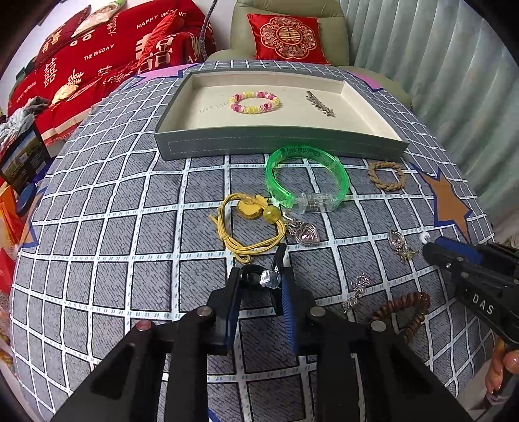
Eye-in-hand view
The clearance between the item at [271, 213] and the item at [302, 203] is 9 mm.
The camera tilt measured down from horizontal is 56 deg.
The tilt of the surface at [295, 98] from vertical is 89 deg.
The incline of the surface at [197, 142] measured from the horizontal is 89 deg.
